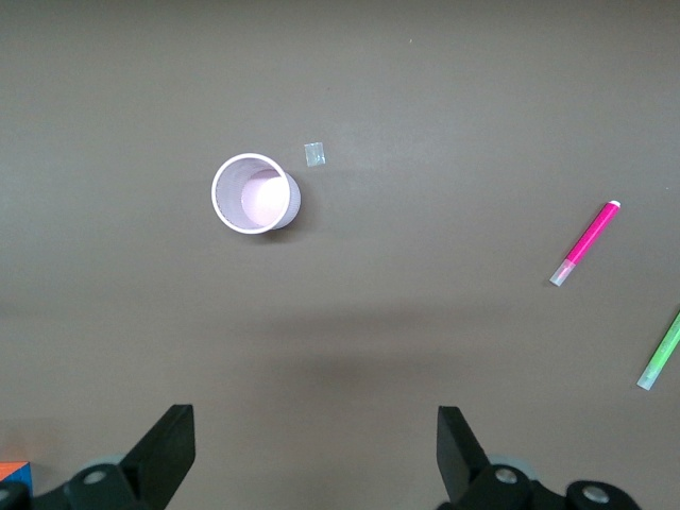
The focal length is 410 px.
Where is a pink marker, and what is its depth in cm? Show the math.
Position in the image: (610, 209)
Edge pixels: (554, 284), (616, 201)
Apparent size = sqrt((616 - 554)**2 + (284 - 201)**2) = 104 px
Physical size ~ 13.2 cm
Depth = focal length * physical size / apparent size = 410 * 13.2 / 104 = 52.0 cm
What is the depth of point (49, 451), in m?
0.610
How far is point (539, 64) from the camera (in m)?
0.525
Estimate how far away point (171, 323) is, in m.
0.582
